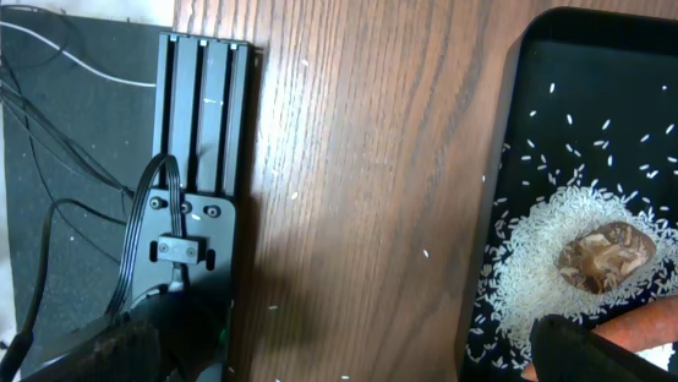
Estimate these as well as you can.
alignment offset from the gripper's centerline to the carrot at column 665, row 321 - right: 9 in, then down: 5 in
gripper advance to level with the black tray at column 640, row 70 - 8 in
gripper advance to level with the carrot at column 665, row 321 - 6 in
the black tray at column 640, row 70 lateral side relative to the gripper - right
